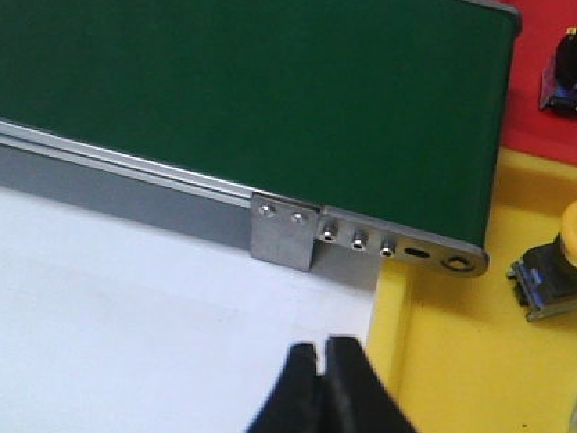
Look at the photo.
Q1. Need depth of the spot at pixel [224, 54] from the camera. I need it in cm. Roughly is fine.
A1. Roughly 35 cm from the viewpoint.

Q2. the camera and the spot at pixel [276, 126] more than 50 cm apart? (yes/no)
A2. No.

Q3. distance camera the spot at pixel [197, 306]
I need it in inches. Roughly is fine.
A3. Depth: 14 in.

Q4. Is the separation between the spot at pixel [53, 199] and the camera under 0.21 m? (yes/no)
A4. No.

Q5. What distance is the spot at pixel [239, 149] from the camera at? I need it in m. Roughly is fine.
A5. The depth is 0.32 m.

